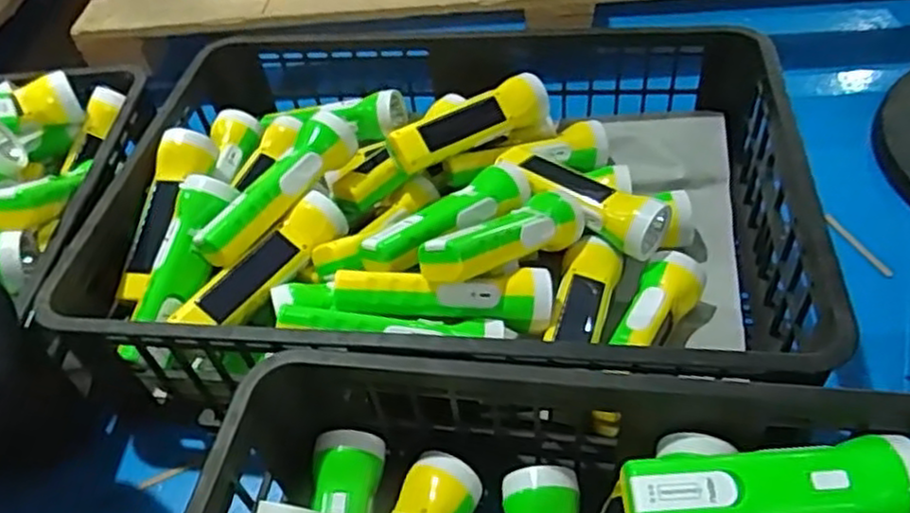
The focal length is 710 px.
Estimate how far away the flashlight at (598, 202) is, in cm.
65.5
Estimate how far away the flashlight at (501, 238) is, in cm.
58.2
